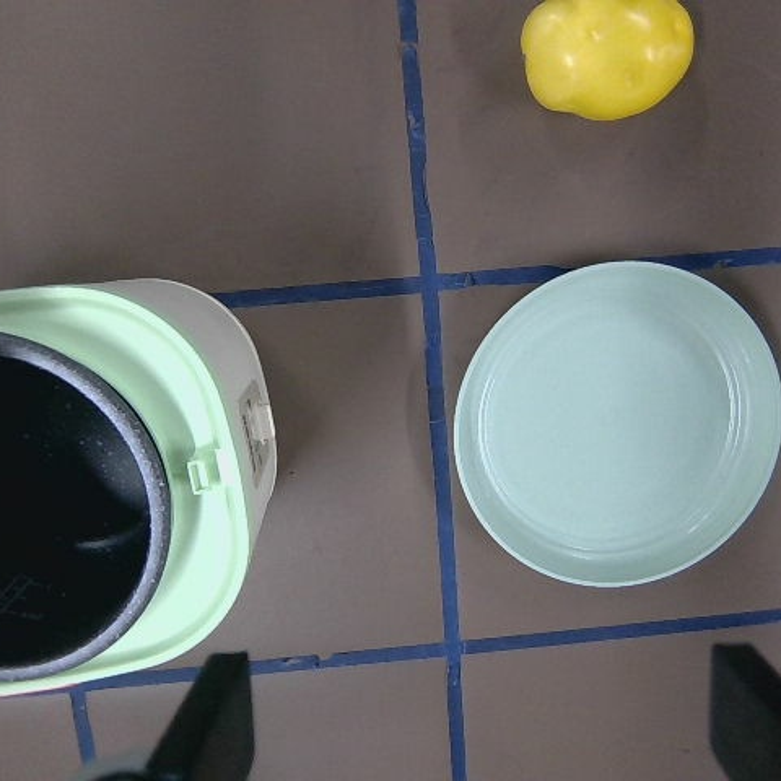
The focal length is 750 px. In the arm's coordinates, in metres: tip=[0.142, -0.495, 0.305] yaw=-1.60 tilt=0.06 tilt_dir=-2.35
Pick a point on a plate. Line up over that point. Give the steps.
Plate: pixel (617, 427)
Where the gripper would land: (418, 417)
Error right in the picture ≈ 0.122 m
Error up in the picture ≈ -0.008 m
Picture right, in the arm's axes = (cos(yaw), sin(yaw)) = (cos(-1.60), sin(-1.60)) = (-0.029, -1.000)
Picture up, in the arm's axes = (-sin(yaw), cos(yaw)) = (1.000, -0.029)
Move = error right * picture right + error up * picture up = 0.122 * (-0.029, -1.000) + (-0.008) * (1.000, -0.029) = (-0.012, -0.122) m
New position = tip + move = (0.142, -0.495) + (-0.012, -0.122) = (0.130, -0.617) m
Length of the move = sqrt((-0.012)^2 + (-0.122)^2) = 0.123 m
Lined up already (within 0.02 m)? 0.123 >= 0.02, so no
